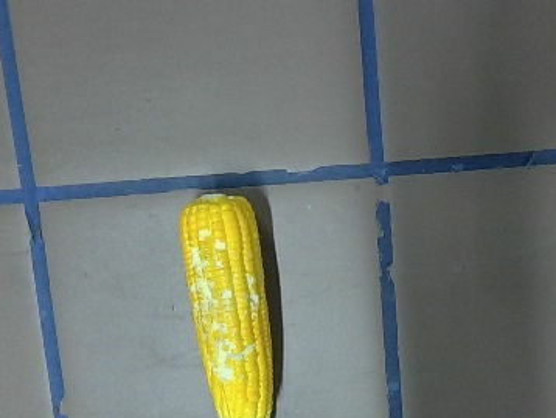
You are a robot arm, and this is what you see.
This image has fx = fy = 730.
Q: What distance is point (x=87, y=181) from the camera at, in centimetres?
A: 50.0 centimetres, roughly.
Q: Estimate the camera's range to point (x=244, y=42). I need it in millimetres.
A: Estimated at 475 millimetres.
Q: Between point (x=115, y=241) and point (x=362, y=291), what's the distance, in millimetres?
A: Just about 170 millimetres.
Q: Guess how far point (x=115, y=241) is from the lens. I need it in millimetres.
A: It's about 504 millimetres away.
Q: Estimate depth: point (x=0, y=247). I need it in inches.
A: The depth is 20.2 inches.
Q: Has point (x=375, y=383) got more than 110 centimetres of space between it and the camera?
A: no
